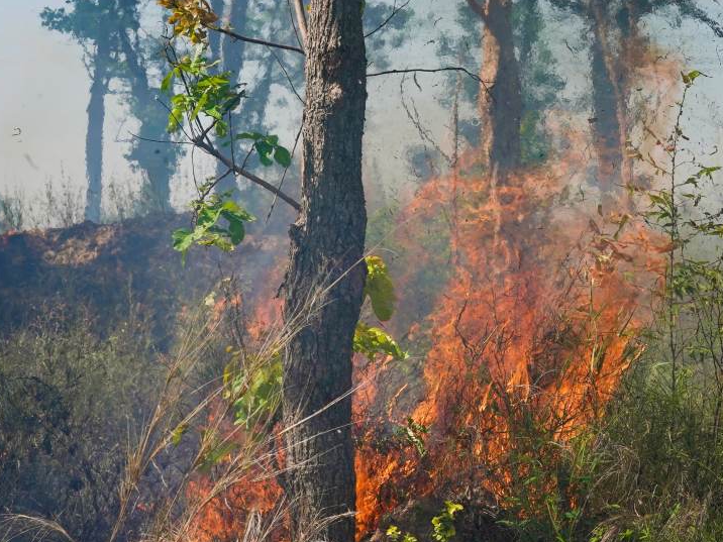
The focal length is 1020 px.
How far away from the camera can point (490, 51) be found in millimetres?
14344

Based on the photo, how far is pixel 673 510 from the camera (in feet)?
15.2

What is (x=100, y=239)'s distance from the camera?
49.9ft

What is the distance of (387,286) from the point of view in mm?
5697

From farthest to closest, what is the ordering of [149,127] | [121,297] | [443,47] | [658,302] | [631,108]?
[149,127], [443,47], [631,108], [121,297], [658,302]

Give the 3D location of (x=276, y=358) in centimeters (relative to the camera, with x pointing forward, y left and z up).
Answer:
(557, 47, -48)

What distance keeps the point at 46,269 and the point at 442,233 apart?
5901mm

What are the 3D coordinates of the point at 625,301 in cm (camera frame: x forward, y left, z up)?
(702, -183, -21)

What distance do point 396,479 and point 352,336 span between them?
90 centimetres

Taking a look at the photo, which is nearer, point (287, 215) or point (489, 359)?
point (489, 359)

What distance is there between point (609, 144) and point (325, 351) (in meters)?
15.0

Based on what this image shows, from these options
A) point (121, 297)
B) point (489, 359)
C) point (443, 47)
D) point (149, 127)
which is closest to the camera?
point (489, 359)

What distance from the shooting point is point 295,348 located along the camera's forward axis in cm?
500

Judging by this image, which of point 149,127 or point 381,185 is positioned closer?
point 381,185

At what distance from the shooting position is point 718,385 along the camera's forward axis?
5.37 meters

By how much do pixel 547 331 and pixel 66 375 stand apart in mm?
4700

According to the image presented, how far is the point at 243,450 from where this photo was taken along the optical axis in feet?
11.3

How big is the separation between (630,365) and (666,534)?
1282 mm

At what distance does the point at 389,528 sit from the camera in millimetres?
4889

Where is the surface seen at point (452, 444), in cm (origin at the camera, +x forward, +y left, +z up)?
(536, -48, -92)

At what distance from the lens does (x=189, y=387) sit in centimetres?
868

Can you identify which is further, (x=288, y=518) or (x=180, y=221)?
(x=180, y=221)

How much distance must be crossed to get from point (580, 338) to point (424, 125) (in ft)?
37.3
